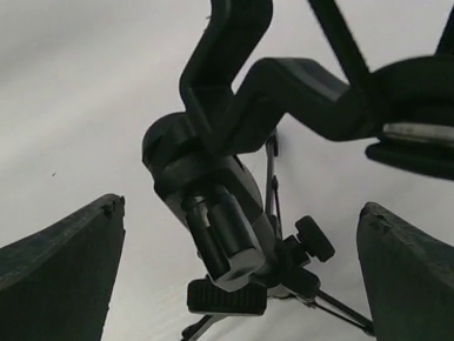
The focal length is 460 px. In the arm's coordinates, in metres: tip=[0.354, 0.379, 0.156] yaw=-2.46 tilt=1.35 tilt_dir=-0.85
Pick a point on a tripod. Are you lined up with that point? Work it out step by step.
Tripod: at (289, 281)
Where the gripper would land if it went straight down: (237, 210)
Offset right in the image ≈ 0.012 m
Offset up in the image ≈ -0.012 m
Image right, in the arm's axes = (cos(yaw), sin(yaw)) = (cos(-2.46), sin(-2.46)) = (-0.777, -0.630)
Image up, in the arm's axes = (-sin(yaw), cos(yaw)) = (0.630, -0.777)
Move = offset right × image right + offset up × image up = 0.012 × (-0.777, -0.630) + (-0.012) × (0.630, -0.777) = (-0.017, 0.002) m
New position = tip + move = (0.354, 0.379) + (-0.017, 0.002) = (0.337, 0.381) m
Length of the move = √((-0.017)² + 0.002²) = 0.017 m
Lined up (within 0.02 m)? 0.017 < 0.02, so yes
